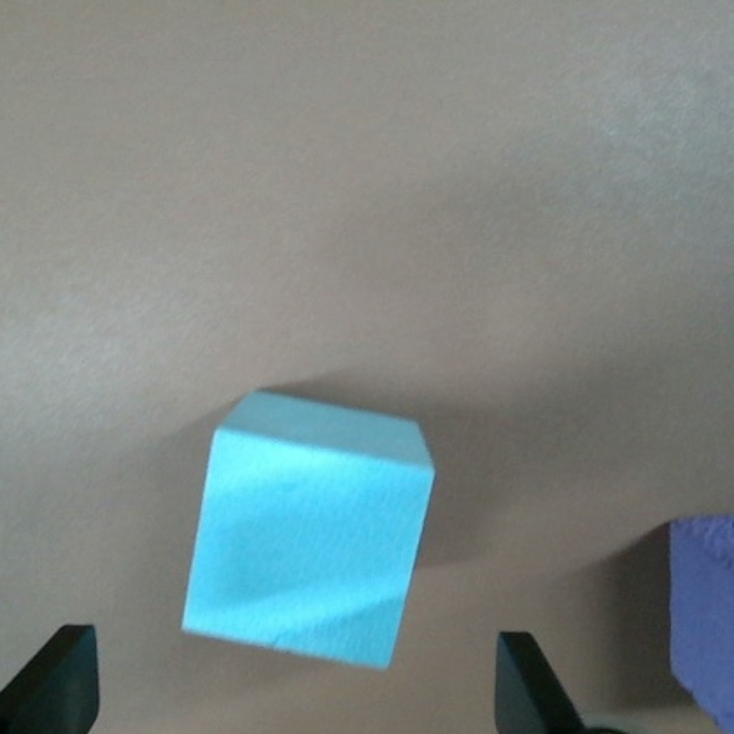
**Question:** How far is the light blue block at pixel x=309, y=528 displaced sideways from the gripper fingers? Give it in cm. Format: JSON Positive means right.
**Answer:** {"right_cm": 0.2}

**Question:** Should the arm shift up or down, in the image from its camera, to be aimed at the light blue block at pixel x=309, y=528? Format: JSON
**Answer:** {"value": "up"}

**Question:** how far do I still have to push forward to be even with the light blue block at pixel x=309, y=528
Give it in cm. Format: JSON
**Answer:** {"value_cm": 2.1}

